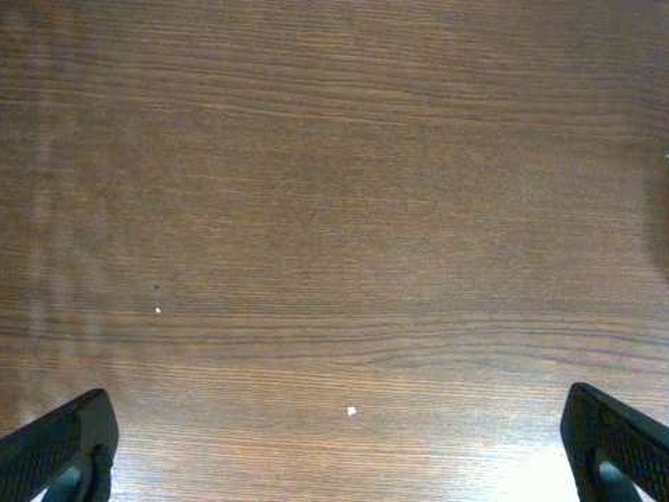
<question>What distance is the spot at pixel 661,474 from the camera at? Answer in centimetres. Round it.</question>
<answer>7 centimetres</answer>
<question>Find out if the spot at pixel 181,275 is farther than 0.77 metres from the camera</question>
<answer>nope</answer>
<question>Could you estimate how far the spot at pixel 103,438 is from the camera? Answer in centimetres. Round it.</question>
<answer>9 centimetres</answer>
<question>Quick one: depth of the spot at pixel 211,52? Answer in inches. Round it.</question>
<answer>12 inches</answer>
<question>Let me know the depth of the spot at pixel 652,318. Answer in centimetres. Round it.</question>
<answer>32 centimetres</answer>
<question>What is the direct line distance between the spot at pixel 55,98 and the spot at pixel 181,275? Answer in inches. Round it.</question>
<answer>6 inches</answer>
